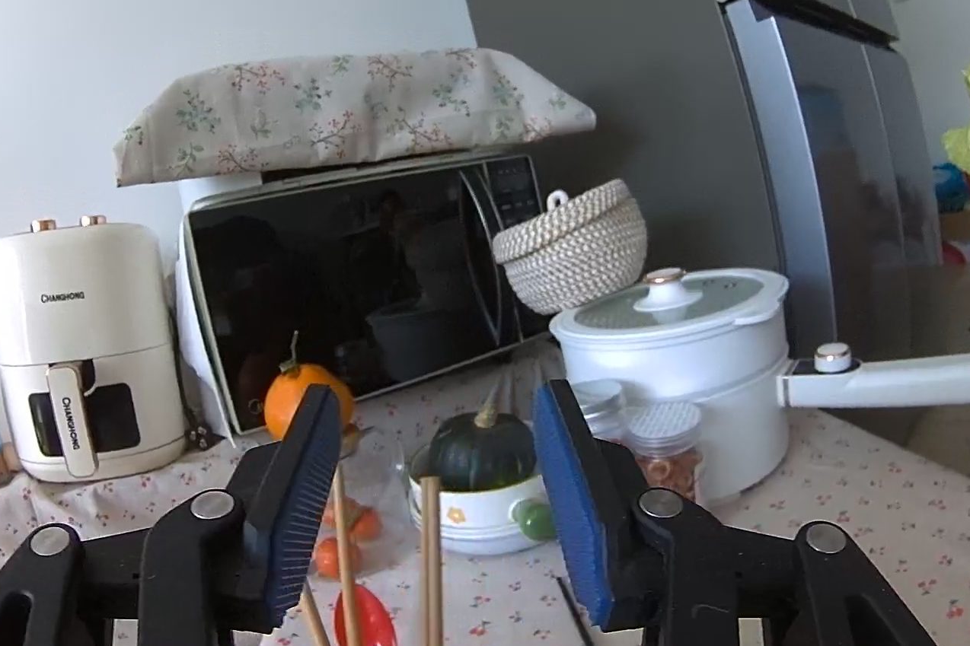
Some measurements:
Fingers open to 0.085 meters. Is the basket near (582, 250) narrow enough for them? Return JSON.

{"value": false}

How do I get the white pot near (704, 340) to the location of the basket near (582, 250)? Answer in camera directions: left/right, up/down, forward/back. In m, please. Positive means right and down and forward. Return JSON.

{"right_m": -0.066, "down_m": -0.068, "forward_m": 0.146}

